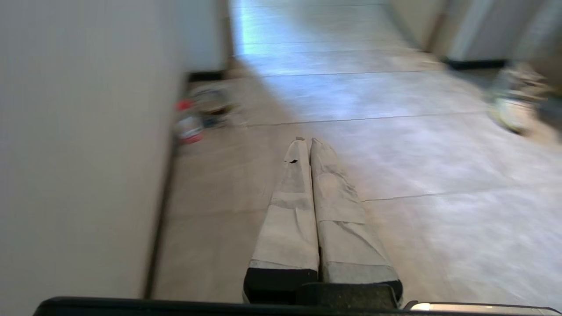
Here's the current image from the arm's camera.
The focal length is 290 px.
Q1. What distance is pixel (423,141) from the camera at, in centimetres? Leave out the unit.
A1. 112.7

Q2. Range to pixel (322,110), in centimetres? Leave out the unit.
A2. 125.3

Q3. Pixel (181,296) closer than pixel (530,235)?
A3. Yes

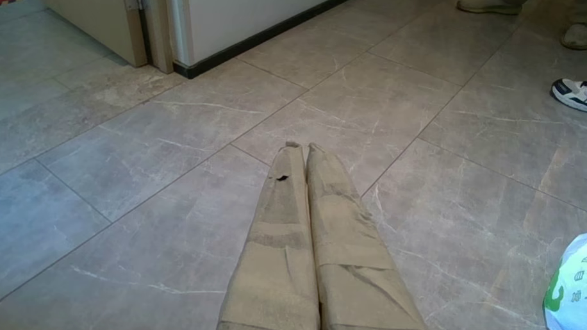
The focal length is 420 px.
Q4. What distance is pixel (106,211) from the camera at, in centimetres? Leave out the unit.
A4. 99.1

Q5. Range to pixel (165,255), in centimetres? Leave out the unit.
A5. 90.7

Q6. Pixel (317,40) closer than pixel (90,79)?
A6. No

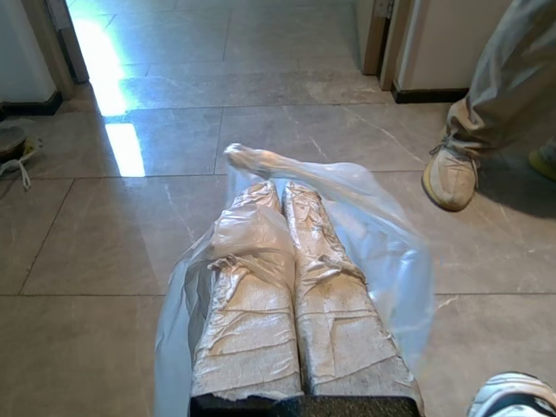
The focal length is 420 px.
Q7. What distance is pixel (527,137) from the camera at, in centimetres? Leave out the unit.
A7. 132.9

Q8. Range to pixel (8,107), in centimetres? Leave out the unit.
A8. 142.6

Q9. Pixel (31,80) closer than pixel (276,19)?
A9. Yes

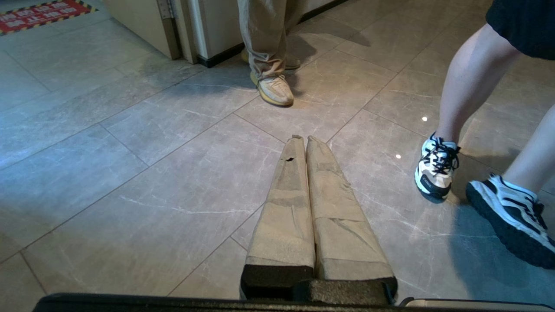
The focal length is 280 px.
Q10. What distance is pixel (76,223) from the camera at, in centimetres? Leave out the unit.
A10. 83.6

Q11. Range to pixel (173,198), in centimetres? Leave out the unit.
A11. 90.7

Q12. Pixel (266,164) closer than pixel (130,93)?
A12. Yes

